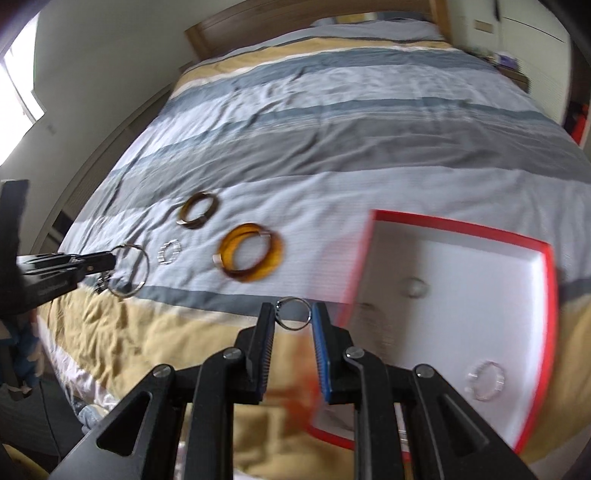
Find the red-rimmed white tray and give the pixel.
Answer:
(540,247)

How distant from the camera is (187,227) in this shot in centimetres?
33.9

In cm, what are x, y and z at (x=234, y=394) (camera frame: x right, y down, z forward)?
(-2.0, 5.0, 6.1)

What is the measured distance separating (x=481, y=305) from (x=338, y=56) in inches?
39.02

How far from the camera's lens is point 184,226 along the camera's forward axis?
34.3 cm

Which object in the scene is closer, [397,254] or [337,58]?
[397,254]

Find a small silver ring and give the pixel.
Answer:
(293, 313)

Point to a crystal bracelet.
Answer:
[485, 380]

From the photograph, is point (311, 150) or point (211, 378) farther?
point (311, 150)

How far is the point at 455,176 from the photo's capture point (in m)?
0.243

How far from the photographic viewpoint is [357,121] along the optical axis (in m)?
0.379

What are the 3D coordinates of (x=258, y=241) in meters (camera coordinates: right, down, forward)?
(-0.045, 0.001, 0.284)

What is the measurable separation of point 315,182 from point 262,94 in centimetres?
49.6

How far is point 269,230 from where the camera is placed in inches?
11.33

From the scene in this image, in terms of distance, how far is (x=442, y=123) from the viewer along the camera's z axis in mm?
318

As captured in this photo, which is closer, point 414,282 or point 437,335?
point 437,335

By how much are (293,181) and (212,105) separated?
647mm

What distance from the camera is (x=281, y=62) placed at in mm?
850

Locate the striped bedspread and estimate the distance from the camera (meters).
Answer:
[335,145], 0.351 meters

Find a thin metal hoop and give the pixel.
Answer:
[130,270]

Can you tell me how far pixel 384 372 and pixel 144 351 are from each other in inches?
11.92

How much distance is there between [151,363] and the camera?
0.217m
